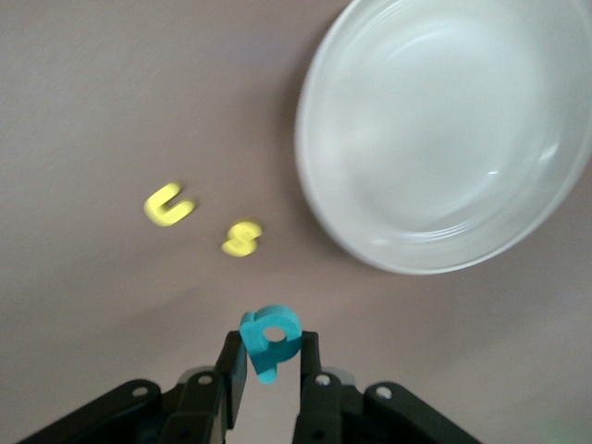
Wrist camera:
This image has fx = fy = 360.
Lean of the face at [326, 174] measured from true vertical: 47°
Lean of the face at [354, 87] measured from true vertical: 82°
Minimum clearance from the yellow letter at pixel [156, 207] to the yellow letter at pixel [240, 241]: 28 mm
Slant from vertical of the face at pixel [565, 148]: 44°
